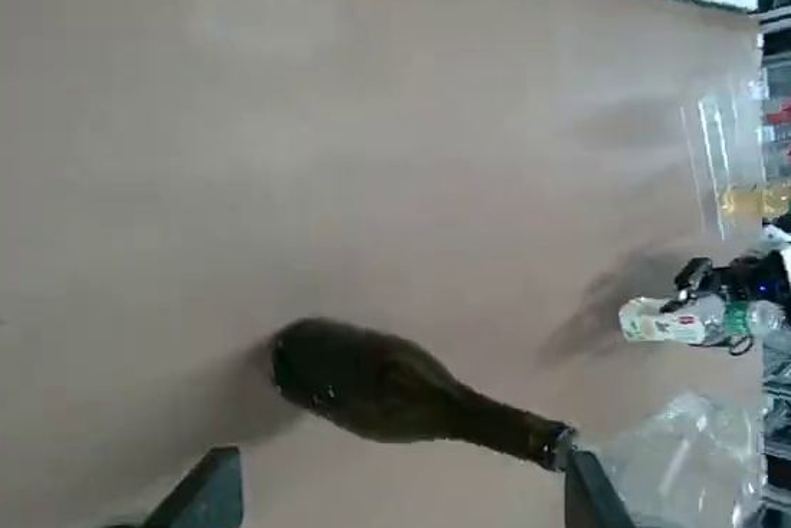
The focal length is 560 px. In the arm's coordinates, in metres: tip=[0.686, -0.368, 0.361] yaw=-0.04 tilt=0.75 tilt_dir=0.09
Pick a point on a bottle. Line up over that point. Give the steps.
Bottle: pixel (368, 381)
Where the gripper would land: (110, 332)
Error right in the picture ≈ 0.149 m
Error up in the picture ≈ -0.038 m
Picture right, in the arm's axes = (cos(yaw), sin(yaw)) = (cos(-0.04), sin(-0.04)) = (0.999, -0.040)
Picture up, in the arm's axes = (-sin(yaw), cos(yaw)) = (0.040, 0.999)
Move = error right · picture right + error up · picture up = 0.149 · (0.999, -0.040) + (-0.038) · (0.040, 0.999) = (0.147, -0.044) m
New position = tip + move = (0.686, -0.368) + (0.147, -0.044) = (0.833, -0.412) m
Length of the move = √(0.147² + (-0.044)²) = 0.153 m
Lined up before the move (within 0.02 m)? 0.153 ≥ 0.02, so no
